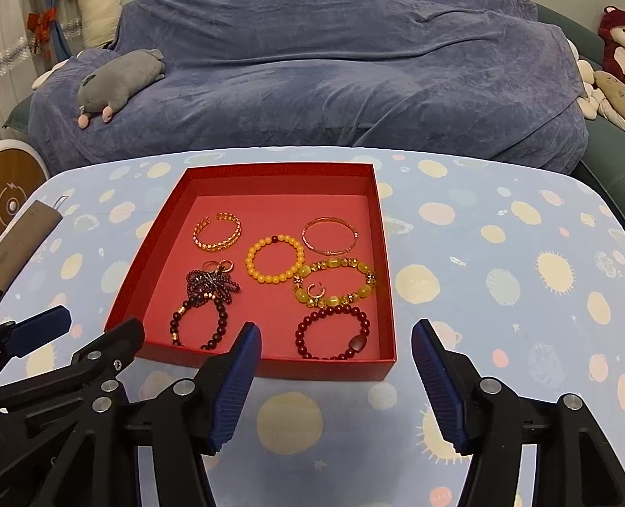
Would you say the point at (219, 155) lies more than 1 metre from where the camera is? No
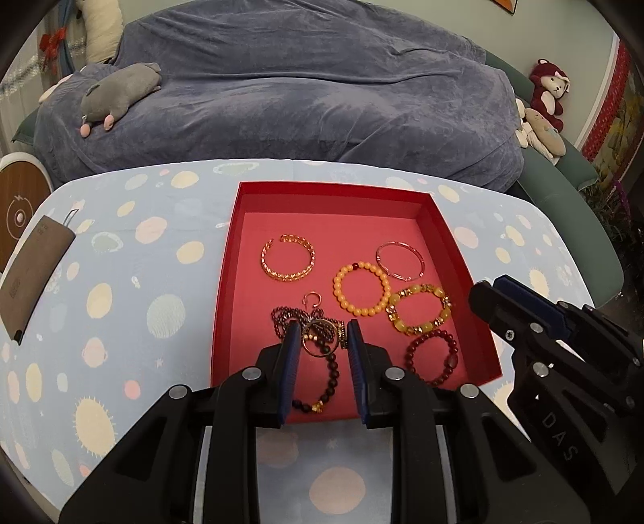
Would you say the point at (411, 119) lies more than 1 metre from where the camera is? No
